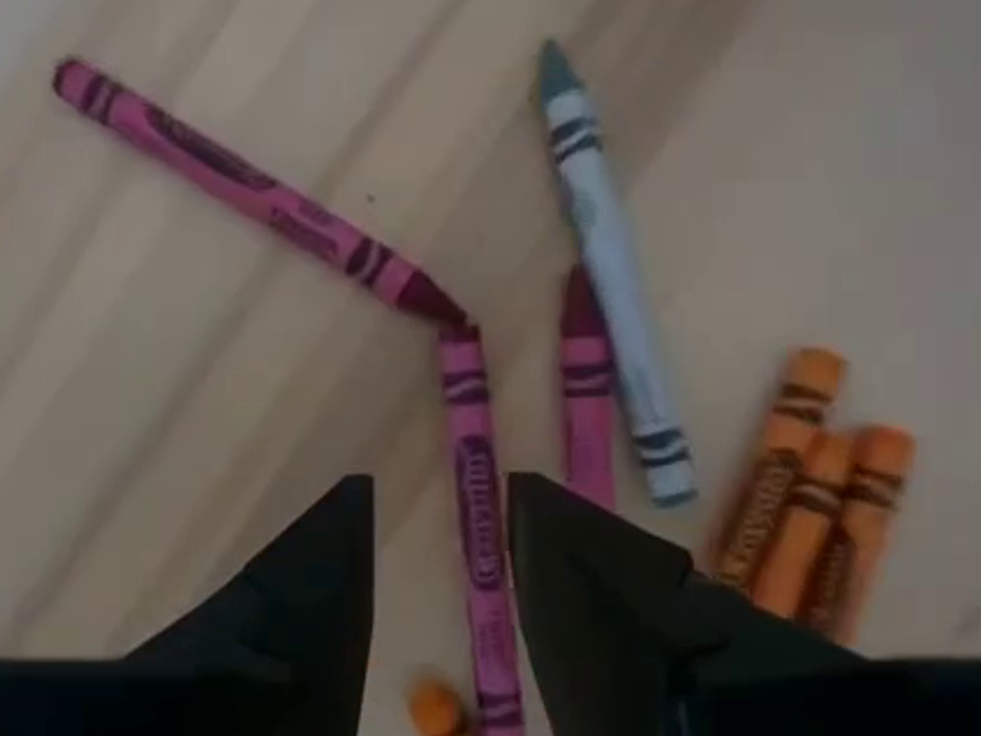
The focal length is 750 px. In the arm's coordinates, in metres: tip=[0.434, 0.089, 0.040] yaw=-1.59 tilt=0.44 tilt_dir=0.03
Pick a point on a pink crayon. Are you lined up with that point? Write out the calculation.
Pink crayon: pixel (475, 535)
Going straight down, the gripper lands at: (441, 497)
Offset right in the image ≈ 0.006 m
Offset up in the image ≈ -0.006 m
Image right, in the arm's axes = (cos(yaw), sin(yaw)) = (cos(-1.59), sin(-1.59)) = (-0.019, -1.000)
Image up, in the arm's axes = (-sin(yaw), cos(yaw)) = (1.000, -0.019)
Move = offset right × image right + offset up × image up = 0.006 × (-0.019, -1.000) + (-0.006) × (1.000, -0.019) = (-0.006, -0.006) m
Goal = tip + move = (0.434, 0.089) + (-0.006, -0.006) = (0.428, 0.083) m
Length of the move = √((-0.006)² + (-0.006)²) = 0.008 m
Lined up (within 0.02 m)? 0.008 < 0.02, so yes
